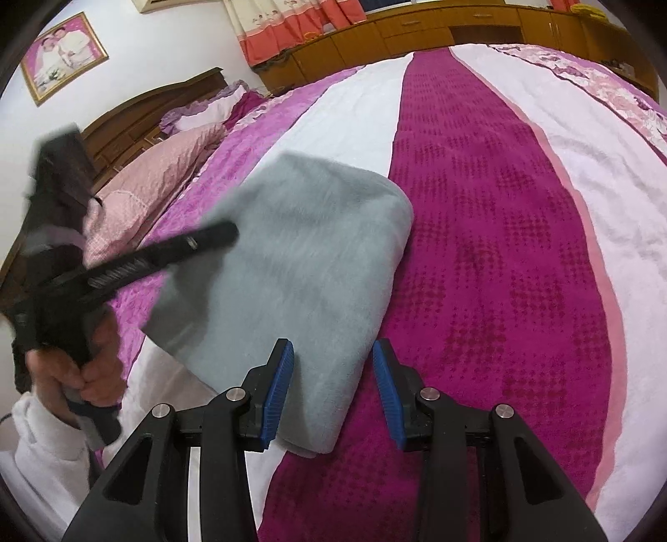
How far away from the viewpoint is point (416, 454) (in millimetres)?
96

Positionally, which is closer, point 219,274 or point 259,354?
point 259,354

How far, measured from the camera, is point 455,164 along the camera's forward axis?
20.2 centimetres

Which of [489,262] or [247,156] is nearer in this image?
[489,262]

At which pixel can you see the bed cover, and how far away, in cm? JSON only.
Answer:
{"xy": [479, 208], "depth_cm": 16.5}

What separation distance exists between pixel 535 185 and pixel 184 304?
0.916 ft

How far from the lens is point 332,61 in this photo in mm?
1505

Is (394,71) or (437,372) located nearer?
(437,372)

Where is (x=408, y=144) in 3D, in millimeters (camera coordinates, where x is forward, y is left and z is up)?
(261, -87, 159)

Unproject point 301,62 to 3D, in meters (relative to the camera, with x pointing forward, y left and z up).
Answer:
(1.561, 0.273, 1.821)

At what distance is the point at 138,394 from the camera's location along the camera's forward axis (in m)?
0.204

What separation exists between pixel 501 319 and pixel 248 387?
126 mm

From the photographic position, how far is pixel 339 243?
6.08 inches

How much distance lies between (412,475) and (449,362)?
2.36 inches

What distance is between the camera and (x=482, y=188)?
17.4cm

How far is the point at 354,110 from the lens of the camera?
0.422 m

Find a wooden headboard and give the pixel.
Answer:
(138, 112)

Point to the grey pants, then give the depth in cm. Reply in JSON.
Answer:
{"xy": [300, 249], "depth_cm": 15.8}

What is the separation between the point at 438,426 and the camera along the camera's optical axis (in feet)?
0.198

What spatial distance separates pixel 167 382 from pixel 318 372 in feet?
0.579
